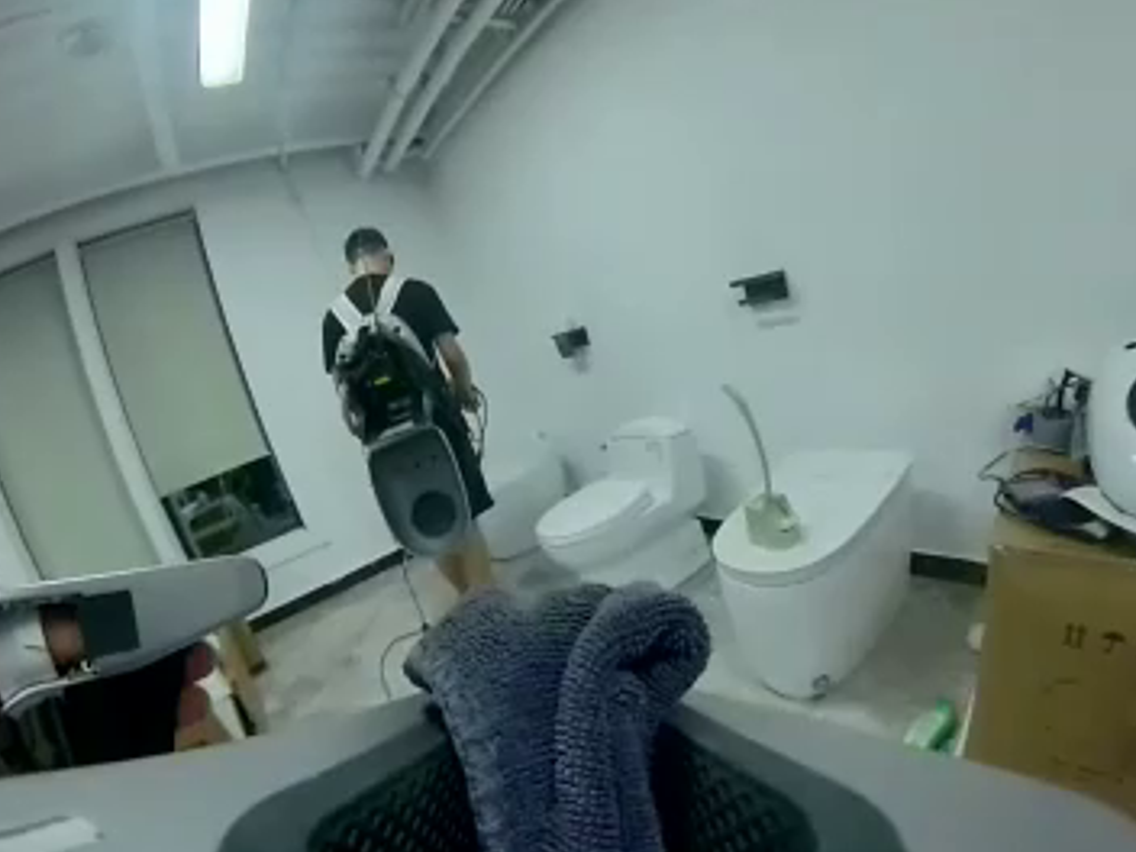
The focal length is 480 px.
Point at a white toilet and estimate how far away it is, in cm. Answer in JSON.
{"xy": [627, 530], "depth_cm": 176.9}
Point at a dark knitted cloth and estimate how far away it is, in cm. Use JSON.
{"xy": [550, 695], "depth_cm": 8.1}
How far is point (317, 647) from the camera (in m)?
2.277
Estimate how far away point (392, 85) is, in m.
2.141
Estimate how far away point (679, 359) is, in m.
2.085
